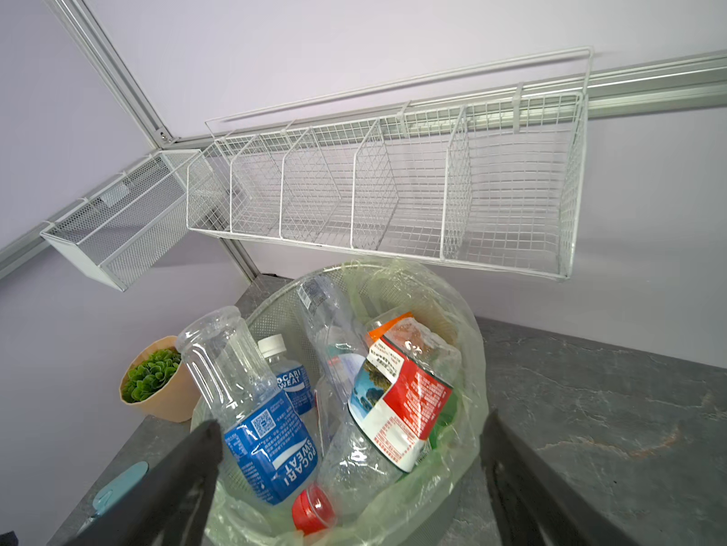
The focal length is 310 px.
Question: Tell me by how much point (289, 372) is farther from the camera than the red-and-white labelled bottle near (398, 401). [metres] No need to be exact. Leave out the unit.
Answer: 0.12

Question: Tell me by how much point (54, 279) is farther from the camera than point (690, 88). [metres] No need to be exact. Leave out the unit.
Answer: 0.27

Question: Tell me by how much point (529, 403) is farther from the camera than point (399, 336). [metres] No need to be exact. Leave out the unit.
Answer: 0.26

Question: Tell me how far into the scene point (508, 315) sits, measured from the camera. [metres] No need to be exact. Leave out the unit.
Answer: 0.58

